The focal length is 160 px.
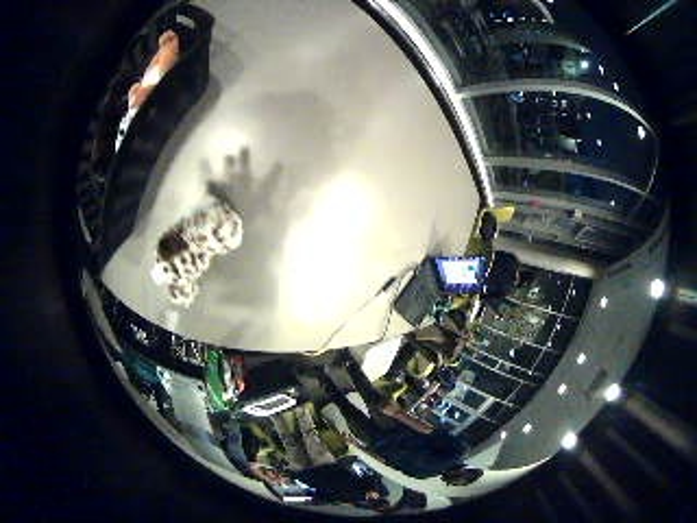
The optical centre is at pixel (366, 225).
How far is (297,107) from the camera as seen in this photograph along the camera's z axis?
0.832 feet

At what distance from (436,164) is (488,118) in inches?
116.71

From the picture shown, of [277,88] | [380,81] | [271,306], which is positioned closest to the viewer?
[277,88]

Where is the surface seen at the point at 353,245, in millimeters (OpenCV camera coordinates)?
(-39, 66, 398)

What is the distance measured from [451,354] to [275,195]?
176.6 centimetres

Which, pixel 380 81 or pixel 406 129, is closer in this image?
pixel 380 81

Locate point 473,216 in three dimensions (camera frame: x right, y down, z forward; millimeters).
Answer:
(711, -10, 1008)

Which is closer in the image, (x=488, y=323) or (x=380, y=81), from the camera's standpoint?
(x=380, y=81)

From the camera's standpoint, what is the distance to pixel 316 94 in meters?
0.269

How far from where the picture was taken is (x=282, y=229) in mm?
282

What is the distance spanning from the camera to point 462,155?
73.9 cm

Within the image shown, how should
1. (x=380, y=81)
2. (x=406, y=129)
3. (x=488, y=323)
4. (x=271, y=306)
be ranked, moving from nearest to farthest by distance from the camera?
(x=271, y=306) → (x=380, y=81) → (x=406, y=129) → (x=488, y=323)

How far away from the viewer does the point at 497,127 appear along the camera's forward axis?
7.601 feet

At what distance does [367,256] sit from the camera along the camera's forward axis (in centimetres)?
43.3

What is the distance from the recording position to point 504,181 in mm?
2901

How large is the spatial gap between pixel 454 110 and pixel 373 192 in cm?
171.3

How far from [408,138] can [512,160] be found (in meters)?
2.637

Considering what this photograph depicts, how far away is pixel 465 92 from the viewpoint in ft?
4.376

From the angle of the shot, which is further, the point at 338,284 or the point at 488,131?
the point at 488,131

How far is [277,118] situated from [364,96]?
0.701 feet

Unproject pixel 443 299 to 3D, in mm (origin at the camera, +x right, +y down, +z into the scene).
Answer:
(422, 469, 835)

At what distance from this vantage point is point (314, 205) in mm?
317

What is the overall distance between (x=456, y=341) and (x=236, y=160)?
5.928 feet
